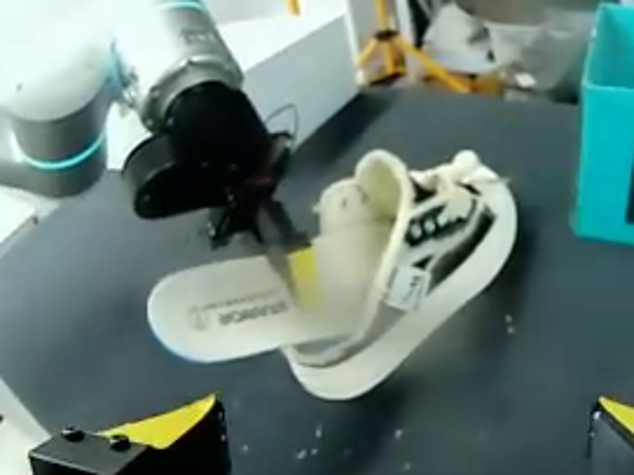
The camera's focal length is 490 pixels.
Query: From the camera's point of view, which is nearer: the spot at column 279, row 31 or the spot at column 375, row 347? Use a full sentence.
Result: Comparing how far the spot at column 279, row 31 and the spot at column 375, row 347 are from the camera, the nearer is the spot at column 375, row 347.
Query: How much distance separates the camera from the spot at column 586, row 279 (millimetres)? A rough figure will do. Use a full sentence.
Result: The distance between the lens and the spot at column 586, row 279 is 376 mm.
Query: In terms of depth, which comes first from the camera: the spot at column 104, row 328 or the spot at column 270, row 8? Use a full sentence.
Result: When the spot at column 104, row 328 and the spot at column 270, row 8 are compared by distance to the camera, the closer is the spot at column 104, row 328.
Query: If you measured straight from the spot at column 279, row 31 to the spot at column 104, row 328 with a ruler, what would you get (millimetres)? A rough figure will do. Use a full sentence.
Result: Going straight from the spot at column 279, row 31 to the spot at column 104, row 328 covers 524 mm.
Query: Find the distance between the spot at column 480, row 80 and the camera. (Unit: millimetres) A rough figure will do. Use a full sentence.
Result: The distance between the lens and the spot at column 480, row 80 is 2244 mm.
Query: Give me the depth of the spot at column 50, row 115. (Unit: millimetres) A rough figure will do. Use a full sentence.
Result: From the lens, the spot at column 50, row 115 is about 349 mm away.
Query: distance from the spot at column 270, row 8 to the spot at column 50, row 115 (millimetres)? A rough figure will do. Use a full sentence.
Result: The Euclidean distance from the spot at column 270, row 8 to the spot at column 50, row 115 measures 2007 mm.
